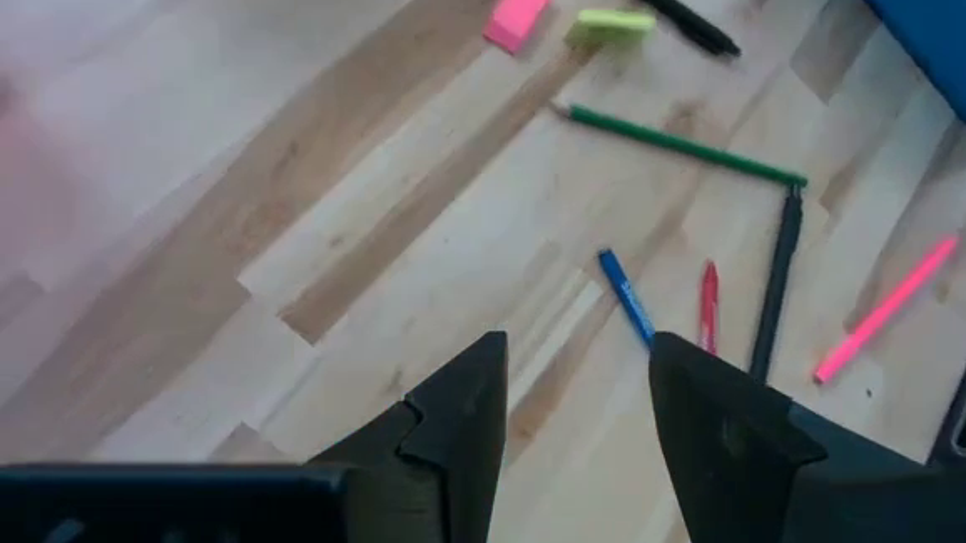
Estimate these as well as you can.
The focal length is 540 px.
fingertip distance (the pink eraser at (525, 0)) - 0.251 m.
fingertip distance (the green pencil at (577, 112)) - 0.215 m.
